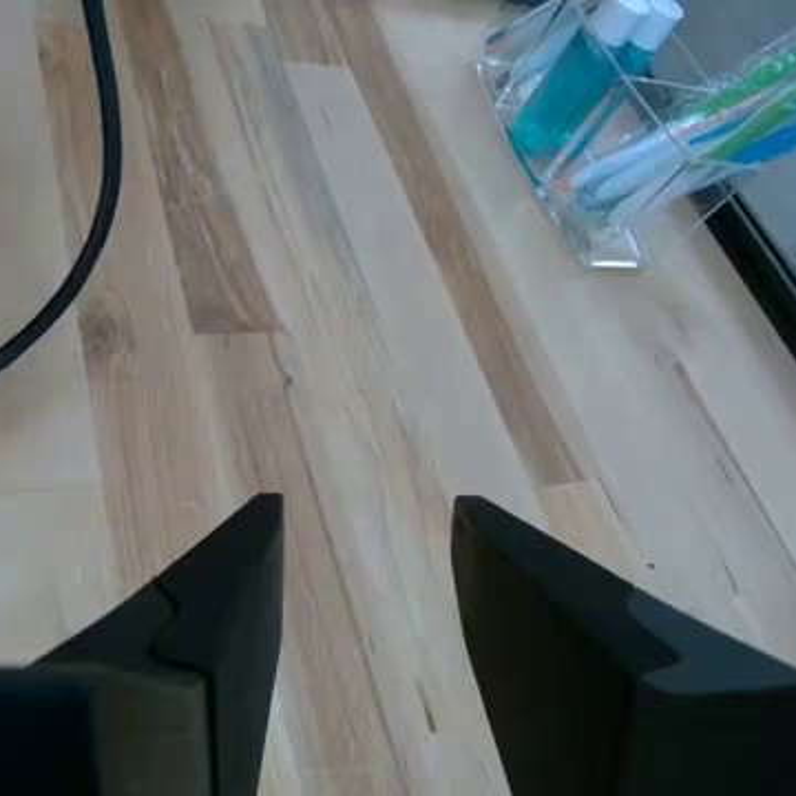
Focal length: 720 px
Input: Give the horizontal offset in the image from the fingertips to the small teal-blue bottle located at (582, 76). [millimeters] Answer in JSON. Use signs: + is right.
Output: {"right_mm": 140}
